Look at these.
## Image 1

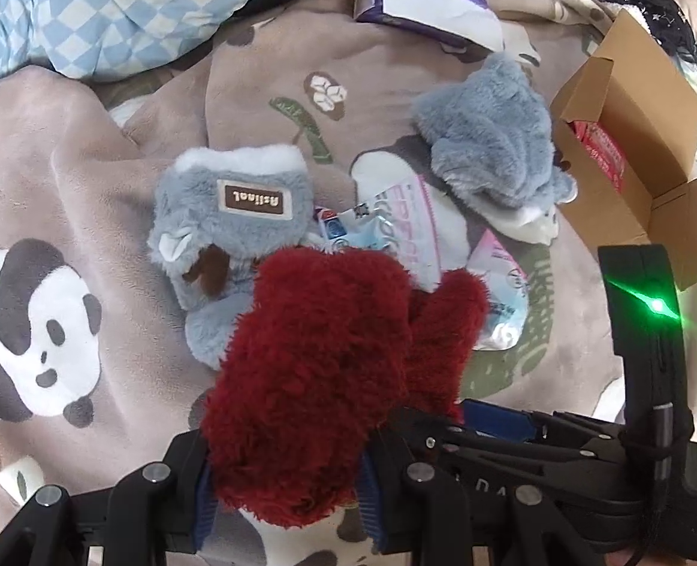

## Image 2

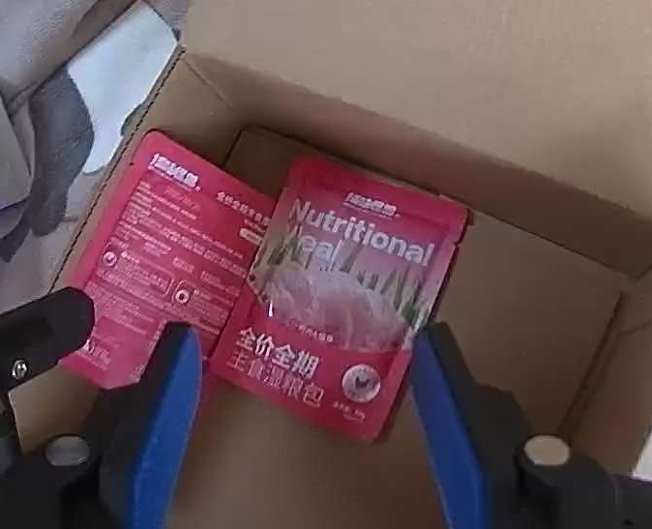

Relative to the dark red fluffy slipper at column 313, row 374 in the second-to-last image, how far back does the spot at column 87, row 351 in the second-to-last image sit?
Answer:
13.4 cm
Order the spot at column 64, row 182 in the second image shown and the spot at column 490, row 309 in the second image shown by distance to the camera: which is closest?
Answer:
the spot at column 490, row 309 in the second image shown
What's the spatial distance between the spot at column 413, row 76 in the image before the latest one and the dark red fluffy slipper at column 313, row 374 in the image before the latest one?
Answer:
38.7 cm
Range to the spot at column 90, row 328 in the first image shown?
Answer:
23.7 cm
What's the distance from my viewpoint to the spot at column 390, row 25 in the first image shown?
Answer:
35.6 cm
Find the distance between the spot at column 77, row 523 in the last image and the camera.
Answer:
7.3 cm
